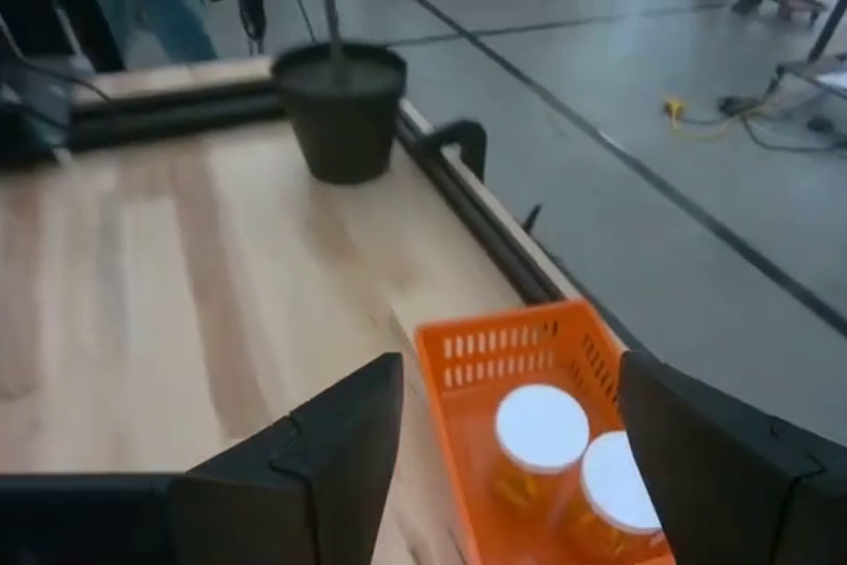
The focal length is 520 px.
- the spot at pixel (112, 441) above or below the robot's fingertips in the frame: Below.
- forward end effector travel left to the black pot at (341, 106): 34.4 cm.
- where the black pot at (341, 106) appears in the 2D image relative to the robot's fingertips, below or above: Above.
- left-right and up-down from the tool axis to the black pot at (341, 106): 11.1 cm to the left, 4.5 cm up.
